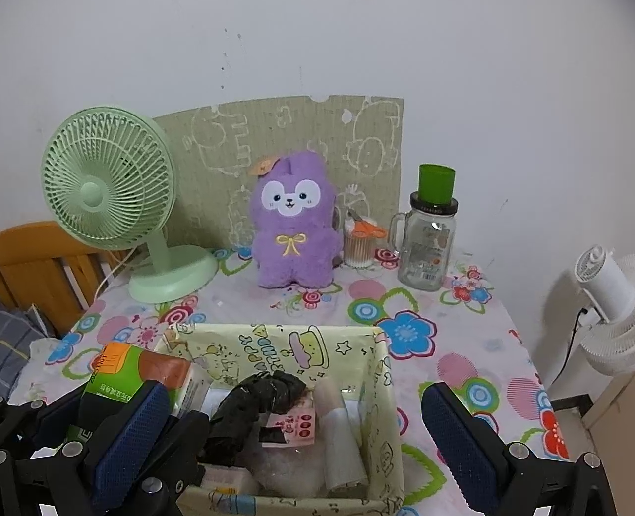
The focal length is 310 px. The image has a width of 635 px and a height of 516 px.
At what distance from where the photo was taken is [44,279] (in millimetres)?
638

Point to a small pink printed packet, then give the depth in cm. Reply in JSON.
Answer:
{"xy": [293, 424], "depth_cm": 21.7}

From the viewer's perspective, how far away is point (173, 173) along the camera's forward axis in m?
0.351

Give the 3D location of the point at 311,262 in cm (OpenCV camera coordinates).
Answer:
(-0.9, 0.7, 45.6)

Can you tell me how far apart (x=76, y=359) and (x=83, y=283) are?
0.415m

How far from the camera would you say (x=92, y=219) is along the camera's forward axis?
33.0 centimetres

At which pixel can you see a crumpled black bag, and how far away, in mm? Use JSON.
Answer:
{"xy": [258, 398], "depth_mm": 215}

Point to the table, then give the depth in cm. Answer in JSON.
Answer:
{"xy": [470, 355], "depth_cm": 34.0}

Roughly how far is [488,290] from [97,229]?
0.610 m

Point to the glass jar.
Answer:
(428, 241)

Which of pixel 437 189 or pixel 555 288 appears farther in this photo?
pixel 555 288

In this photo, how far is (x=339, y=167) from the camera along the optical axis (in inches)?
20.73

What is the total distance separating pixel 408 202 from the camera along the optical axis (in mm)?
549

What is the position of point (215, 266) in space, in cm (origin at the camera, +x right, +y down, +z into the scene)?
(-18.3, 1.4, 53.1)

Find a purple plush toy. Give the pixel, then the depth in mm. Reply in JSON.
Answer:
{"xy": [294, 226], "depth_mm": 451}

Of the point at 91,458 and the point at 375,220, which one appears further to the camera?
the point at 375,220

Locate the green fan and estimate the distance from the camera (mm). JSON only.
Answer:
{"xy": [109, 181], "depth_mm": 309}

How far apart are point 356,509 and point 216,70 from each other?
59.9 cm

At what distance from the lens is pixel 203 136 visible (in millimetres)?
504

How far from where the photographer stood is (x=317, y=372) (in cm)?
26.8

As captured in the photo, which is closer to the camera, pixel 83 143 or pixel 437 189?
pixel 83 143

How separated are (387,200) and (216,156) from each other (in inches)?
12.75

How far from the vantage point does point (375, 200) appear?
55.2cm
